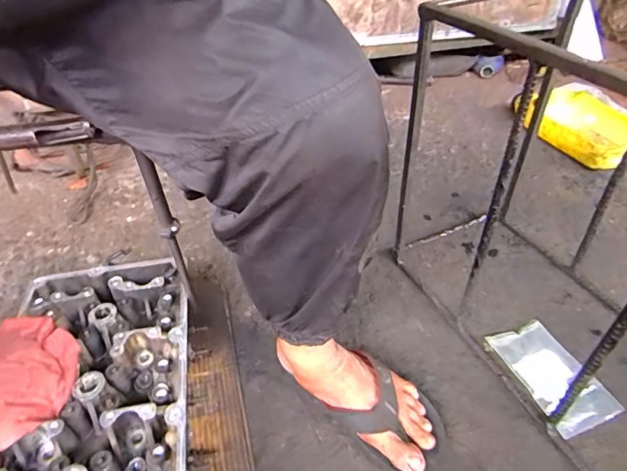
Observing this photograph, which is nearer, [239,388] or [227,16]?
[227,16]

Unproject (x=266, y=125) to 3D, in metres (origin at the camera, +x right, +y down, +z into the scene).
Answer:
(-0.028, -0.064, 0.260)

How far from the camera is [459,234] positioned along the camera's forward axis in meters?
0.850

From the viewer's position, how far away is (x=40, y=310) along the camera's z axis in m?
0.575

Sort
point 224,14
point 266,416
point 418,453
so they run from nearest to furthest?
point 224,14, point 418,453, point 266,416

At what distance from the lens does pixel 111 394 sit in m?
0.494

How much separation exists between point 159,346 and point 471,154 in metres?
0.843

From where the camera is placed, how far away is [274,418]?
0.592 m

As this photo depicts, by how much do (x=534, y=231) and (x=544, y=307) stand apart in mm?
176

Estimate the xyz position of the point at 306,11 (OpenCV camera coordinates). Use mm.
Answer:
(-4, -130, 261)

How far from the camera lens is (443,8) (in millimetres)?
502

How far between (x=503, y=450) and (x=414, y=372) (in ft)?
0.452

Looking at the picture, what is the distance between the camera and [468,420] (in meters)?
0.597

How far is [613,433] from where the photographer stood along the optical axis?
58.7 centimetres

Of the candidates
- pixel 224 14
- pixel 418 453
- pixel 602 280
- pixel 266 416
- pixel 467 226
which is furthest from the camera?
pixel 467 226

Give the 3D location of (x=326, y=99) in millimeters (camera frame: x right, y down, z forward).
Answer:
(7, -77, 255)

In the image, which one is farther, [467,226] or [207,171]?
[467,226]

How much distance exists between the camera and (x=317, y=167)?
0.900ft

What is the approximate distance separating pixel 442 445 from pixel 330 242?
1.133ft

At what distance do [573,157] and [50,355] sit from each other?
1.070 m

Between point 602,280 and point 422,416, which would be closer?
point 422,416

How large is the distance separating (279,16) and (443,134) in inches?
38.18

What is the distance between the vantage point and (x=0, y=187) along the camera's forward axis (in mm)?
986
